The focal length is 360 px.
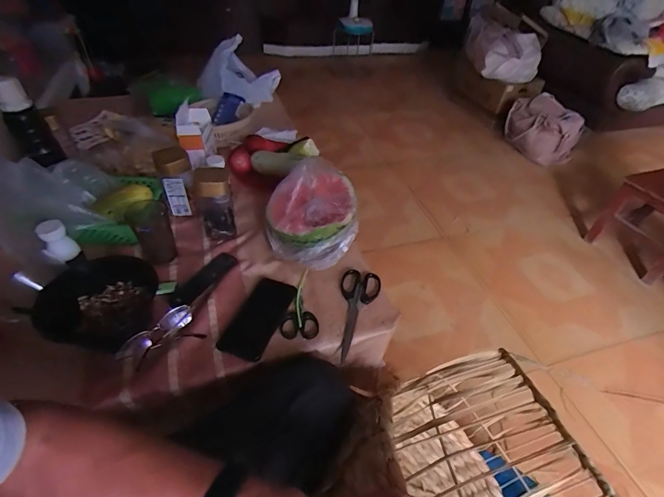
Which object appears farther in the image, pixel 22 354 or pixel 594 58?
pixel 594 58

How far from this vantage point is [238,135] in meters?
1.002

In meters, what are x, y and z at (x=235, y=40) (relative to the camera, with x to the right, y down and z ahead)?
(-0.300, -0.649, 1.119)

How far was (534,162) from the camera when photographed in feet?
6.200

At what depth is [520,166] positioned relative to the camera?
6.176 feet

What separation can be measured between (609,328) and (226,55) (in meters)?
1.486

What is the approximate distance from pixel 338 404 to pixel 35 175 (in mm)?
714

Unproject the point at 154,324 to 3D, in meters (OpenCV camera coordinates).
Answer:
(-0.285, 0.122, 0.577)

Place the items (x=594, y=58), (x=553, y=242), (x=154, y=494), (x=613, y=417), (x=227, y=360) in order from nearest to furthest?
1. (x=154, y=494)
2. (x=227, y=360)
3. (x=613, y=417)
4. (x=553, y=242)
5. (x=594, y=58)

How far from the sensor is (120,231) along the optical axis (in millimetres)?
704

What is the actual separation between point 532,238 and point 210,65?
1357 millimetres

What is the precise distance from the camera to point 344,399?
1.641 feet

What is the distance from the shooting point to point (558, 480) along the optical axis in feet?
2.207

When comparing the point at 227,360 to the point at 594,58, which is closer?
the point at 227,360

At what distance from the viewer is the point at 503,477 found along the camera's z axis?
71.8 centimetres

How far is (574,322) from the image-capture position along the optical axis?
1158 millimetres

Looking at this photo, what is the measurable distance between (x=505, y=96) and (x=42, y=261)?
2.180 meters

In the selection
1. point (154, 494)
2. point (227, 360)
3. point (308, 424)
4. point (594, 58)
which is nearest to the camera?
point (154, 494)

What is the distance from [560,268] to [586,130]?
41.10 inches

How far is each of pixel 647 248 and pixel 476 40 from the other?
1405mm

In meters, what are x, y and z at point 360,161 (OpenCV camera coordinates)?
(0.155, -0.477, 1.957)

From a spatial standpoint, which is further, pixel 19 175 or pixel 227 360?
pixel 19 175

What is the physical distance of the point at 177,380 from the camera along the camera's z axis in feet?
1.767
